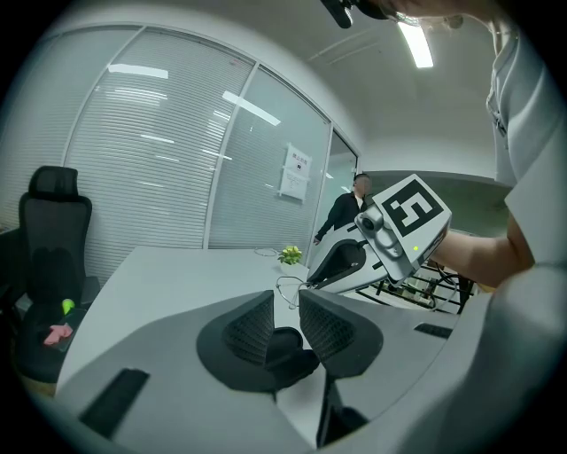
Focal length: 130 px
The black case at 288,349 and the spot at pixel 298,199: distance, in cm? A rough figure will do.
It's about 116 cm.
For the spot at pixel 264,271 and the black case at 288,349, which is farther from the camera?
Probably the spot at pixel 264,271.
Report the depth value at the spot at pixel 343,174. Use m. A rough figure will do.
Maybe 1.79 m.
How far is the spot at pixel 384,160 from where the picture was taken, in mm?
I'd say 1784 mm.
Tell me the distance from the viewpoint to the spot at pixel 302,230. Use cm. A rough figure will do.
138 cm.
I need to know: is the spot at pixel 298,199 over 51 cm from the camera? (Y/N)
Y.
